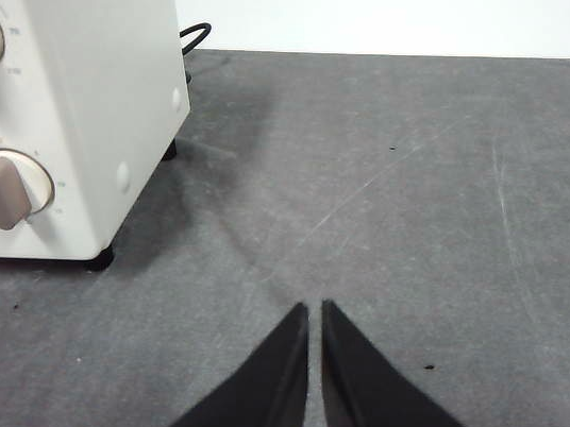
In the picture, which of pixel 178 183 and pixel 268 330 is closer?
pixel 268 330

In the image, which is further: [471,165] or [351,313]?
[471,165]

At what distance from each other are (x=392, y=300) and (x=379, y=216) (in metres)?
0.09

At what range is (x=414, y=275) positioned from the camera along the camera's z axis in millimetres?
300

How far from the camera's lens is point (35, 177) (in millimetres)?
244

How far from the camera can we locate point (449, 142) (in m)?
0.45

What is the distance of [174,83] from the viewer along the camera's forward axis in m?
0.39

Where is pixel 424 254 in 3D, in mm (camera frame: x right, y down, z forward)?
(94, 28, 318)

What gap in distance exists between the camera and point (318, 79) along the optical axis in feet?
1.94

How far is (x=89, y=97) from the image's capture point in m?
0.25

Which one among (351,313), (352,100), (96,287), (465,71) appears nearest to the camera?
(351,313)

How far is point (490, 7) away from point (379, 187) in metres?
0.40

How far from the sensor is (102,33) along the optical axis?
0.26m

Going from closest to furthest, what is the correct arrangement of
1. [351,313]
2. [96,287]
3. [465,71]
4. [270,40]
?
[351,313] → [96,287] → [465,71] → [270,40]

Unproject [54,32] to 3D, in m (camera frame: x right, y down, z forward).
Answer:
(-0.102, -0.081, 0.218)

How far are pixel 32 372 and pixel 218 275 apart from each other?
10.8cm

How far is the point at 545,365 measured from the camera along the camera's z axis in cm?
24.3

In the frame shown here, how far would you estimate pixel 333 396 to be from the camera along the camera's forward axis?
0.10m

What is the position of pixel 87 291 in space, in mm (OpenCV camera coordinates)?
(-116, 46, 294)

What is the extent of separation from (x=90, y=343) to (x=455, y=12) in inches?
23.59

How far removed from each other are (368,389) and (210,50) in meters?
0.67

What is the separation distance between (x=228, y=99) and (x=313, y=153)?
0.16 meters
